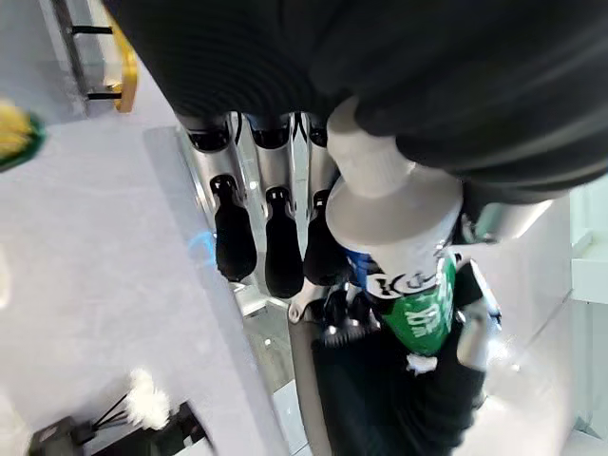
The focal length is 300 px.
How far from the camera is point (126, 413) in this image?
0.414 metres

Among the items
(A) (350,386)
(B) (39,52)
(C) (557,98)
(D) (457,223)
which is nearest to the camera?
(C) (557,98)

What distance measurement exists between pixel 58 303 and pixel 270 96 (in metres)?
0.454

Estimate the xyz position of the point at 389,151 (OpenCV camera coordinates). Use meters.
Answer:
(0.021, -0.025, 0.078)

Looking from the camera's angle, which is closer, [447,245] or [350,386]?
[447,245]

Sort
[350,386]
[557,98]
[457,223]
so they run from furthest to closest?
[350,386] → [457,223] → [557,98]

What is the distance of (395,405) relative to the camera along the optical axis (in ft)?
0.556

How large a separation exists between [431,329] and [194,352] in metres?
0.446

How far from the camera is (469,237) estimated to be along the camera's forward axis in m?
0.093

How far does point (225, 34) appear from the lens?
5.7cm

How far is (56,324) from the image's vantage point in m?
0.384

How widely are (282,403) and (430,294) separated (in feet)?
1.894

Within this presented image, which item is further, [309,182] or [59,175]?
[59,175]

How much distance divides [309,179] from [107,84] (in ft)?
1.317

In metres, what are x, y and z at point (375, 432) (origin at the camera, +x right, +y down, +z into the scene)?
(0.036, 0.103, 0.163)

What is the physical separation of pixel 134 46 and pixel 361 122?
2.03 inches

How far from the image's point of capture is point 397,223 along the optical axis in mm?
94

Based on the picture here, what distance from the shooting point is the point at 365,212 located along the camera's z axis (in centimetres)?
9.7

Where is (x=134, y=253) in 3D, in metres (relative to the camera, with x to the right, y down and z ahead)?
(-0.253, 0.012, 0.429)

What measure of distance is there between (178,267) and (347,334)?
37.0cm

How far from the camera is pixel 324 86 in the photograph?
0.064 metres

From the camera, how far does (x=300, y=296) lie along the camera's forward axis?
0.590ft
